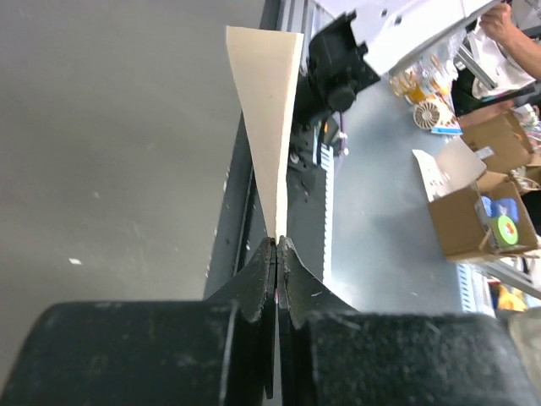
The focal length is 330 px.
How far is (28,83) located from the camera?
0.966 ft

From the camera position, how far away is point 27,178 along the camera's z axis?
0.270m

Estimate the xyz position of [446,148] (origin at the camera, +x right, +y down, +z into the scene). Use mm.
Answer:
(374, -120, 714)

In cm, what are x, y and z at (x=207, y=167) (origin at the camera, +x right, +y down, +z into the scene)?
(-7.8, -4.2, 38.2)

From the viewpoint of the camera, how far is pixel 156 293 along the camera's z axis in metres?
0.302

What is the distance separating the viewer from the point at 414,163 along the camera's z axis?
67.9 cm

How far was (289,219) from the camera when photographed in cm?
42.1

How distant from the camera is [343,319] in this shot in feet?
0.107

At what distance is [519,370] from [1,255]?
313mm

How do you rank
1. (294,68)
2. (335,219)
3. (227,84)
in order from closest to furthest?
(294,68) → (227,84) → (335,219)

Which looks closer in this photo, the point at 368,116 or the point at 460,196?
the point at 460,196

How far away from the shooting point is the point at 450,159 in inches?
27.57

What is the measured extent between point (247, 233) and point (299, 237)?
2.93 inches

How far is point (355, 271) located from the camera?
466mm

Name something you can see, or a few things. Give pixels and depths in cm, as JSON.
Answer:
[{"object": "letter", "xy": [266, 111], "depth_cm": 13.6}]

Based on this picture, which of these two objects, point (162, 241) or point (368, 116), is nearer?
point (162, 241)

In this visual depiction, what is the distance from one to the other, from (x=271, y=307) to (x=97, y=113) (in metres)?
0.323

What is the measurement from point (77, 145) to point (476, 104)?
5.340 ft
